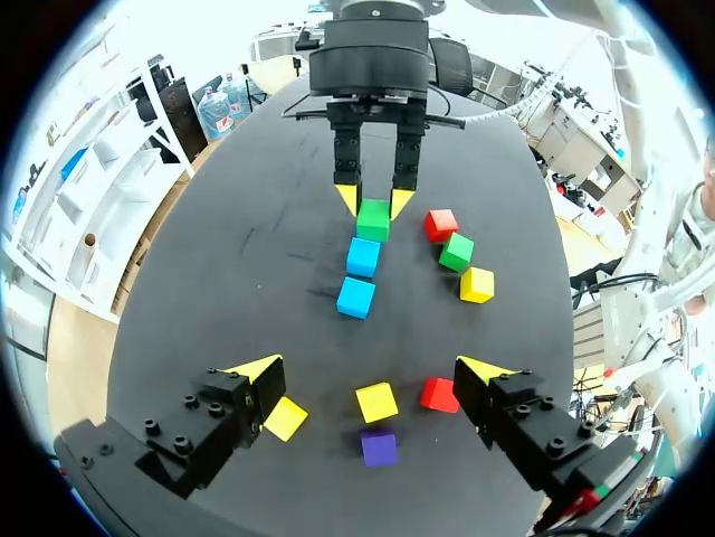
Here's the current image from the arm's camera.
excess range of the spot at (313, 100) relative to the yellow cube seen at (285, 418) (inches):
10.3
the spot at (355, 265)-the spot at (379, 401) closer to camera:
spot at (379, 401)
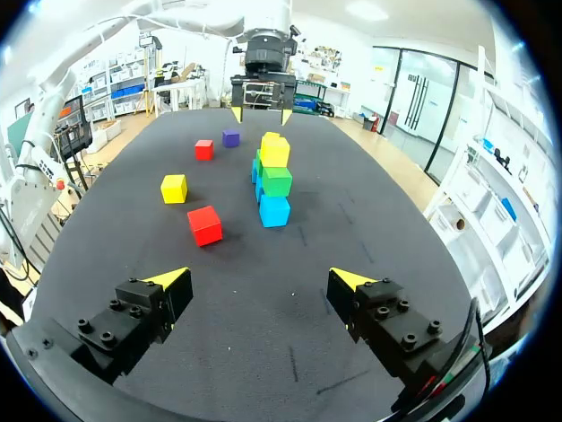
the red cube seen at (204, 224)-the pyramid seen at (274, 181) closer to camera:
red cube
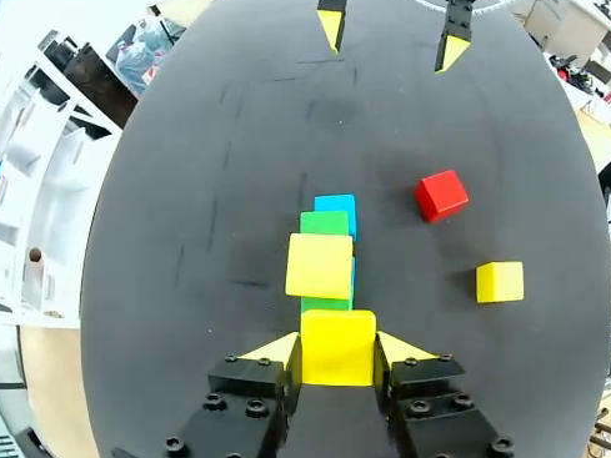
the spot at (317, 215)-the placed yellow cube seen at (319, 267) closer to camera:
placed yellow cube seen at (319, 267)
